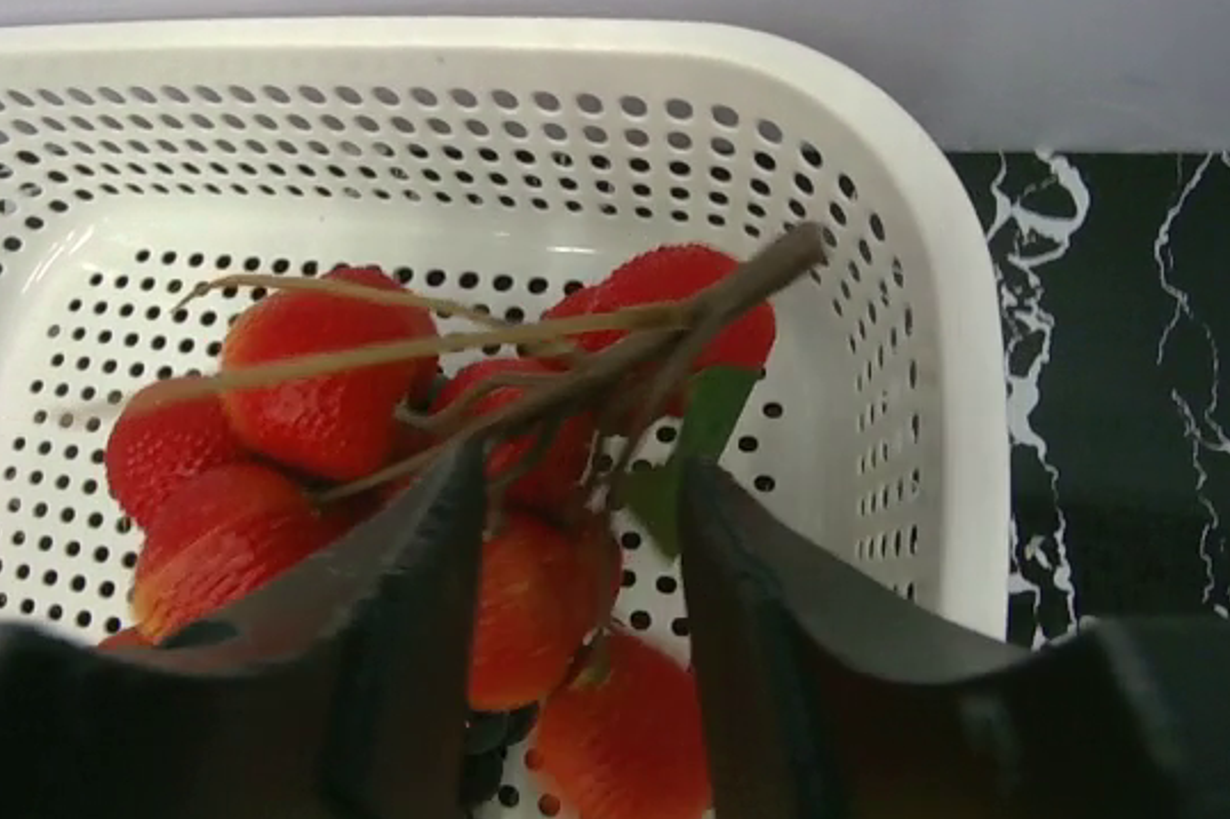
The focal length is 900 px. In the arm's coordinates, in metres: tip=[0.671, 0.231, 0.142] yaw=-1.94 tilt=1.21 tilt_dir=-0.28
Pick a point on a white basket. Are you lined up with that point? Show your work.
White basket: pixel (49, 181)
Going straight down, the gripper lands at: (607, 495)
Gap right in the image: about -0.213 m
Gap up in the image: about 0.131 m
Image right, in the arm's axes = (cos(yaw), sin(yaw)) = (cos(-1.94), sin(-1.94)) = (-0.361, -0.933)
Image up, in the arm's axes = (-sin(yaw), cos(yaw)) = (0.933, -0.361)
Move = gap right * image right + gap up * image up = -0.213 * (-0.361, -0.933) + 0.131 * (0.933, -0.361) = (0.199, 0.151) m
Target = tip + move = (0.671, 0.231) + (0.199, 0.151) = (0.870, 0.382) m
Length of the move = sqrt(0.199^2 + 0.151^2) = 0.250 m
Lined up (within 0.02 m)? 0.250 >= 0.02, so no
